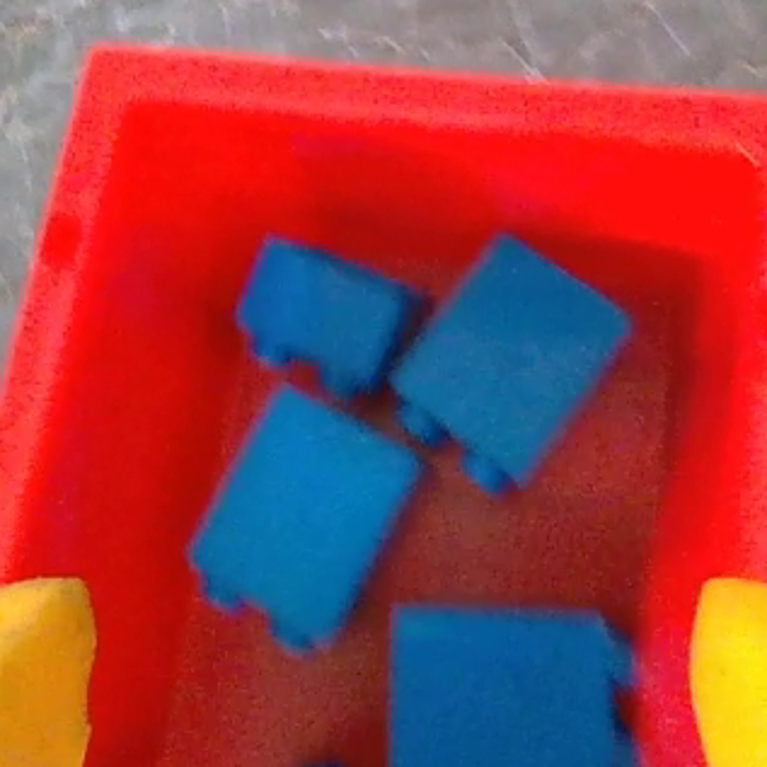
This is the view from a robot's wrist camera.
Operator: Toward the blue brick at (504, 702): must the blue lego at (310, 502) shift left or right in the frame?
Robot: right
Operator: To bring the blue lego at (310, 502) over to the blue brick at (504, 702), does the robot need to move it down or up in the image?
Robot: down
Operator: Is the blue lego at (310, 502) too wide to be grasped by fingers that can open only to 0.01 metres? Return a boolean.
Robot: true
